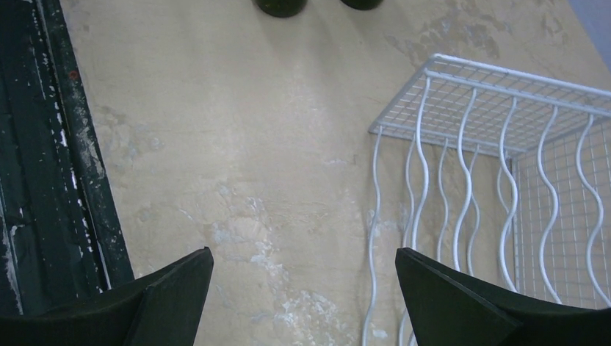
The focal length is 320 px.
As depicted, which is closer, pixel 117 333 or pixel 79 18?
pixel 117 333

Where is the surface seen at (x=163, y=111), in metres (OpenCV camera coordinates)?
(-0.155, -0.067, 0.348)

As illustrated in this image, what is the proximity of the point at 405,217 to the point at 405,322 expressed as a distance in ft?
0.367

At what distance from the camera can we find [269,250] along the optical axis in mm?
329

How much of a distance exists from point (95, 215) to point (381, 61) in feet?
1.217

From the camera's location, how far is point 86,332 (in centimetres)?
6.2

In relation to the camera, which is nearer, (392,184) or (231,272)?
(231,272)

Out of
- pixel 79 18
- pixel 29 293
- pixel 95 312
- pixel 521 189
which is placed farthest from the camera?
pixel 521 189

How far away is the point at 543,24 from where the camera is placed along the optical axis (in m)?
0.482

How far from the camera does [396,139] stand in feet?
1.269

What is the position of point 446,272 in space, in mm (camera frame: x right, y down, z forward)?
(46, 32, 102)

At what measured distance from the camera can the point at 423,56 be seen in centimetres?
42.6

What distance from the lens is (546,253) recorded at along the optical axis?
38.2 centimetres

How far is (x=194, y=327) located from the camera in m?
0.121

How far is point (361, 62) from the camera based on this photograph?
40.7cm

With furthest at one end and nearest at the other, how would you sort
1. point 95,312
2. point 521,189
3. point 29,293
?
point 521,189 → point 29,293 → point 95,312

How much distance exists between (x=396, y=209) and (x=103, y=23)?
0.396 metres

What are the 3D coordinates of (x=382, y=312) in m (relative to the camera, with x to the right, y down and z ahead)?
(0.082, 0.147, 0.331)

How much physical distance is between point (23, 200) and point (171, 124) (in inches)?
5.93

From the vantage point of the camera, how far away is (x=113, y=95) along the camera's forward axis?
344 mm

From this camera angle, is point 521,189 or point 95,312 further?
point 521,189

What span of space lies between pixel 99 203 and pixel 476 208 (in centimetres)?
41.3

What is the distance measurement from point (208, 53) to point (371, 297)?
33.0 cm
